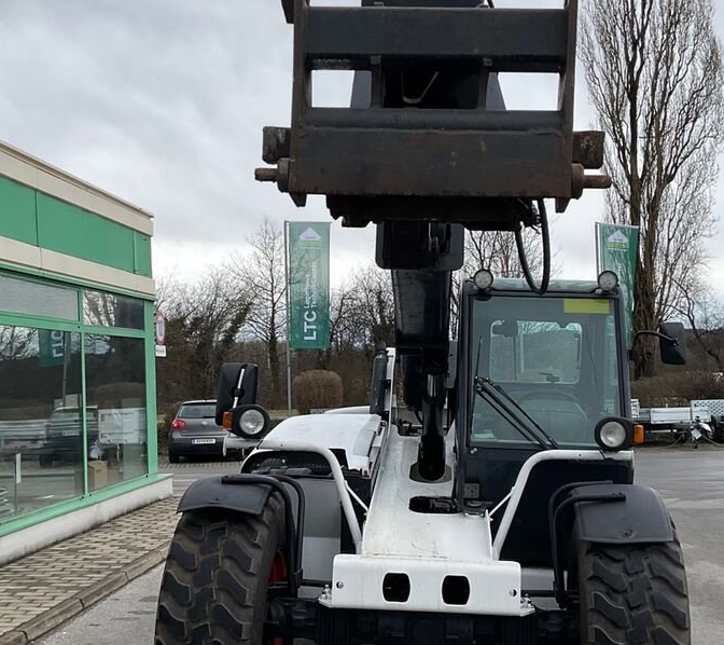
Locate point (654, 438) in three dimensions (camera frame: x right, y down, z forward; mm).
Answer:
(8283, 3278, 26212)

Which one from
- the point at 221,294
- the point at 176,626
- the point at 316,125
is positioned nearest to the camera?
the point at 316,125

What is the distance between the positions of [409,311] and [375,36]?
6.56 feet

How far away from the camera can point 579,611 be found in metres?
4.18

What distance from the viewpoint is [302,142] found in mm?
3449

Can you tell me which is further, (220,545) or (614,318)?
(614,318)

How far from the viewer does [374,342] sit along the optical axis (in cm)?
3810

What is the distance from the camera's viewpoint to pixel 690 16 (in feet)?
101

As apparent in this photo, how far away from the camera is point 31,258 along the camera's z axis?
9.55 meters

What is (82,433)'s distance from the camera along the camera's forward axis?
10.8m

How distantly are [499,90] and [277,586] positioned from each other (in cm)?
267

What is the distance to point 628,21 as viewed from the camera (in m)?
31.0

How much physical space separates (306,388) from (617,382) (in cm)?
2445

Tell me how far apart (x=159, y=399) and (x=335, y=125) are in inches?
1258

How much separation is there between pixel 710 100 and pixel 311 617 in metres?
30.4

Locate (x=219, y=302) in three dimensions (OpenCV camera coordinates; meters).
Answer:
(-5.66, -0.78, 37.65)

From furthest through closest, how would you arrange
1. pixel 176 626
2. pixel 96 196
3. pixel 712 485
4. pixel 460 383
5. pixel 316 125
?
pixel 712 485, pixel 96 196, pixel 460 383, pixel 176 626, pixel 316 125

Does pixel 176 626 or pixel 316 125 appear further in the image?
pixel 176 626

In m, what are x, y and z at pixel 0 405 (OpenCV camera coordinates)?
(-3.38, 0.77, 8.92)

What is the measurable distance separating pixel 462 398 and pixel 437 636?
1.57 m

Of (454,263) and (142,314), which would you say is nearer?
(454,263)

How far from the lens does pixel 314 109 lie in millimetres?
3517

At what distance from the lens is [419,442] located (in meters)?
6.16
